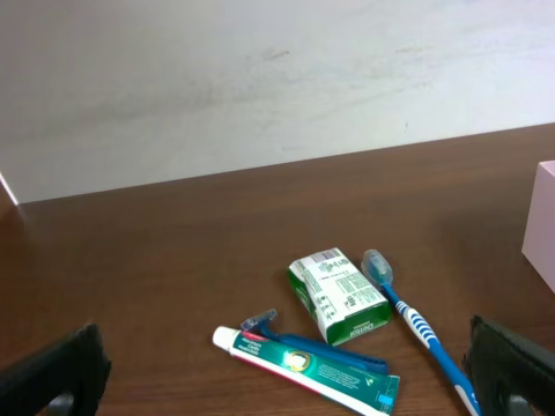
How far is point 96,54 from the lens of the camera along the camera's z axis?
0.560 m

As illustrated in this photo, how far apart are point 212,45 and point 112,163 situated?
0.265 meters

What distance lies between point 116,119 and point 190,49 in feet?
0.556

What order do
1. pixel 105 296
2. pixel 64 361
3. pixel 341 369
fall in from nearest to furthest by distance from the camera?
pixel 64 361 < pixel 341 369 < pixel 105 296

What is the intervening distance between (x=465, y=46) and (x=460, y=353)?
444mm

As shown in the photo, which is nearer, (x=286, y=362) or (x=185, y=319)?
(x=286, y=362)

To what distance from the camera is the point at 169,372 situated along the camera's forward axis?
0.307 meters

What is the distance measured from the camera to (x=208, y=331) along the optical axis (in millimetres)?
337

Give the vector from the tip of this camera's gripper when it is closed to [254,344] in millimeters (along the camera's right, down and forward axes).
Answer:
(-19, 72, 195)

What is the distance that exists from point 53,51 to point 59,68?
0.96 inches

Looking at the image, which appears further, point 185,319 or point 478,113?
point 478,113

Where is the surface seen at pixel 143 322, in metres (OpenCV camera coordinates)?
(-0.128, 0.110, 0.363)

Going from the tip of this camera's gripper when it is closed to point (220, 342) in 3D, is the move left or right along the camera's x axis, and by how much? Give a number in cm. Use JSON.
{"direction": "left", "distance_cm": 4.8}

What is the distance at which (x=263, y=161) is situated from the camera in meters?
0.630

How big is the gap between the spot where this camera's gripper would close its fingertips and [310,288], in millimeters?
226

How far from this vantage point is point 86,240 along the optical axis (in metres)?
0.526

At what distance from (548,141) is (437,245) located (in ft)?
0.984

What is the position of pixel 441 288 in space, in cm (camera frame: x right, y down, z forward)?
(14.5, 7.1, 32.6)

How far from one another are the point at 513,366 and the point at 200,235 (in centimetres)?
43.3

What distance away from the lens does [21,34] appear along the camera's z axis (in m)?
0.552

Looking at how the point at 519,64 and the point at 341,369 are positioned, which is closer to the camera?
the point at 341,369

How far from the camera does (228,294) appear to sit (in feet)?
1.232

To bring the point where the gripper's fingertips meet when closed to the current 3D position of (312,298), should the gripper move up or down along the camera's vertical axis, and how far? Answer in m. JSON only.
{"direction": "down", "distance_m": 0.041}

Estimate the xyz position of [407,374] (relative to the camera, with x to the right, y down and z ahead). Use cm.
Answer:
(9.3, 11.9, 26.3)

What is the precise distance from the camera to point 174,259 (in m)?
0.447

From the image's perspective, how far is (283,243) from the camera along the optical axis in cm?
43.2

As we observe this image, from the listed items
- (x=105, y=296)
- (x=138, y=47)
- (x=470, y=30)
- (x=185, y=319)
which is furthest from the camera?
(x=138, y=47)
